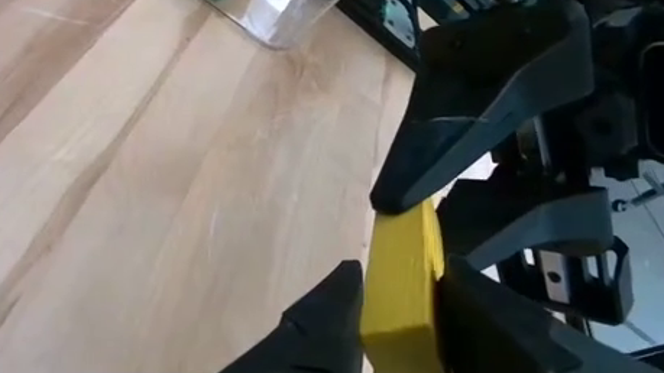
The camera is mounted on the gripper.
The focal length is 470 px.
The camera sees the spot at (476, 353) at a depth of 0.08 meters.
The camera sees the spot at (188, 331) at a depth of 0.26 meters.
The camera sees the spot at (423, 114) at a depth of 0.15 meters.
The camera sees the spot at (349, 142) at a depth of 0.44 meters.
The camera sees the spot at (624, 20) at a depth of 0.16 meters.
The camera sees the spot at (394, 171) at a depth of 0.13 meters.
